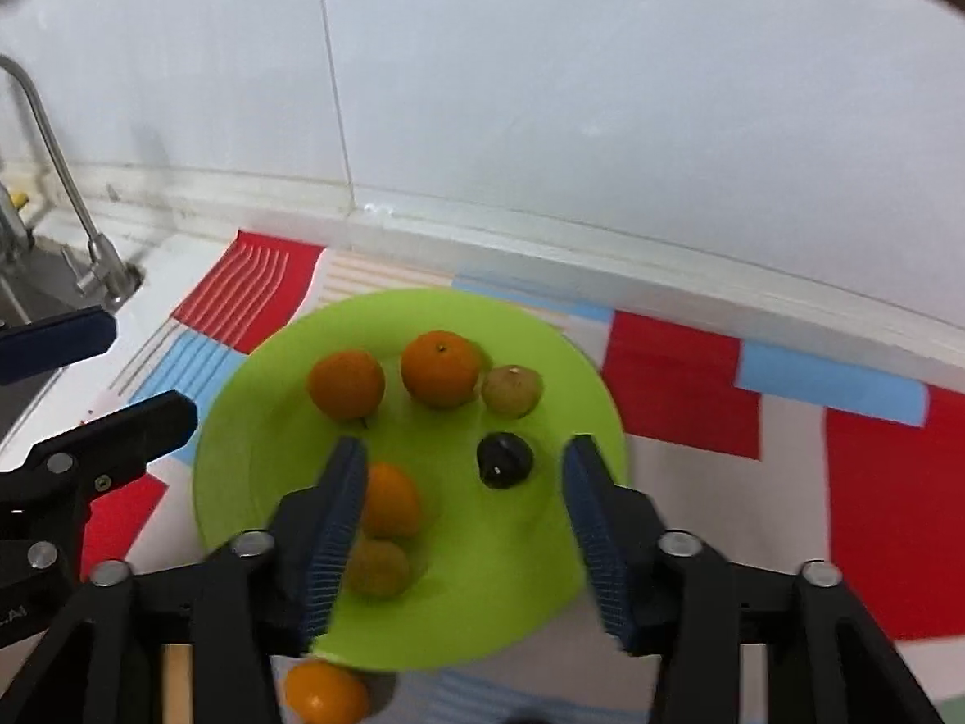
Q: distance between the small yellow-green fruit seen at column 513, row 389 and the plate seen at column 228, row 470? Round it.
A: Looks like 15 cm.
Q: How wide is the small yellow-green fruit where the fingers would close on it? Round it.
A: I'd put it at 3 cm.
